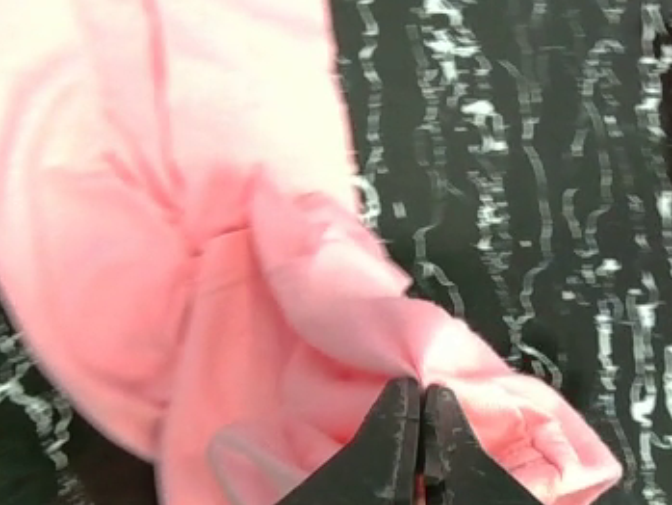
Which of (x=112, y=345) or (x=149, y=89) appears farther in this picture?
(x=149, y=89)

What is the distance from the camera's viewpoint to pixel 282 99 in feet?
1.51

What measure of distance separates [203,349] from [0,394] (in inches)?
3.50

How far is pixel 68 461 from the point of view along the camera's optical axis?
0.35 meters

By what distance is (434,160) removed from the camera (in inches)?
19.86

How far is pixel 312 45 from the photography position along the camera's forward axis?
487 millimetres

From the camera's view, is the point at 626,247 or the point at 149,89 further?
the point at 626,247

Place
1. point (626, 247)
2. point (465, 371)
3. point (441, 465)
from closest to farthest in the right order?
point (441, 465) → point (465, 371) → point (626, 247)

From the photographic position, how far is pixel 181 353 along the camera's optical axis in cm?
37.6

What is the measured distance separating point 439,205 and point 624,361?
0.18 metres

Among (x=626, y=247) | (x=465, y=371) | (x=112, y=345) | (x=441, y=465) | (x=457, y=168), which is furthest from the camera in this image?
(x=626, y=247)

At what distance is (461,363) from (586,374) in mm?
379

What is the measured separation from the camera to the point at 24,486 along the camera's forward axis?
34.0 centimetres

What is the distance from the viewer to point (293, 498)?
0.09 metres

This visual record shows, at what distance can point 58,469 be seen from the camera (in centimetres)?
34.8

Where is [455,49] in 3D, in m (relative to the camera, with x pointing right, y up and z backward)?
(0.087, 0.146, -0.547)

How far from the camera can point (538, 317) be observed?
501 mm

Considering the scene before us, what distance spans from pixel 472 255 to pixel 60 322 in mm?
254

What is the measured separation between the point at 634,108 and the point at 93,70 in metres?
0.44

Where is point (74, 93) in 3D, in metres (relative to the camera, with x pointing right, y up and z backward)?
(-0.125, 0.076, -0.389)

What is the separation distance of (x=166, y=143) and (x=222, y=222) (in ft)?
0.17

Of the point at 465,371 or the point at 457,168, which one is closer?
the point at 465,371

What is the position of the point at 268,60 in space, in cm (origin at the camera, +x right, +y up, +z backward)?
(-3.9, 11.4, -46.6)
